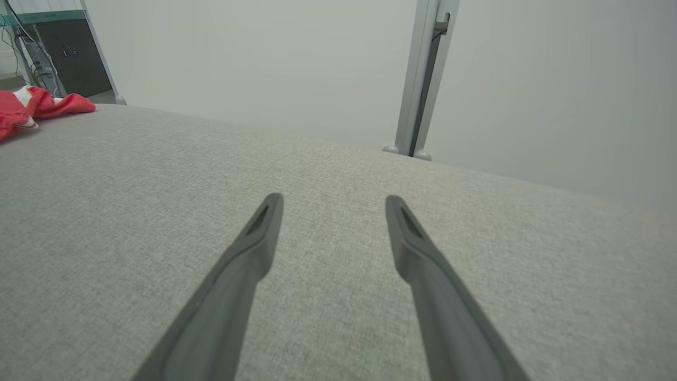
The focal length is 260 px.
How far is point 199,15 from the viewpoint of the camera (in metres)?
0.59

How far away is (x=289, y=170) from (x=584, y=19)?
483 millimetres

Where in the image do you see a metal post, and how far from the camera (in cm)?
(418, 79), 48.9 cm

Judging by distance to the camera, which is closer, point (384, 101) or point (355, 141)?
point (384, 101)

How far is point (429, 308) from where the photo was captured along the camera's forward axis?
0.07m

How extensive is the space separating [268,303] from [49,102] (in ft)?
1.54

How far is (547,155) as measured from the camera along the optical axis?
465 millimetres

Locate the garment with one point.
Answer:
[37,108]

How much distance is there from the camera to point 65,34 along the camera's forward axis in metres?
1.43

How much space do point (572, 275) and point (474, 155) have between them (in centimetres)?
41.1

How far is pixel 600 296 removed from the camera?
0.14 m

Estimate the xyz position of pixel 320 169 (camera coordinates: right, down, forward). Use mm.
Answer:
(-15, -17, 246)

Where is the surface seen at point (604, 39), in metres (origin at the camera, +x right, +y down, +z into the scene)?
(0.398, -0.219, 0.356)

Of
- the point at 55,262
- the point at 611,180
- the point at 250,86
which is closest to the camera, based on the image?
the point at 55,262

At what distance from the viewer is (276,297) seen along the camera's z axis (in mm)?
131

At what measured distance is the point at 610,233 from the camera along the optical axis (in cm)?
18.7

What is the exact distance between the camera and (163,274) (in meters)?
0.14

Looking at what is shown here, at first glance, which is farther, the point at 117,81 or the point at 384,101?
the point at 117,81

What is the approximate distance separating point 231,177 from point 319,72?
1.341 feet
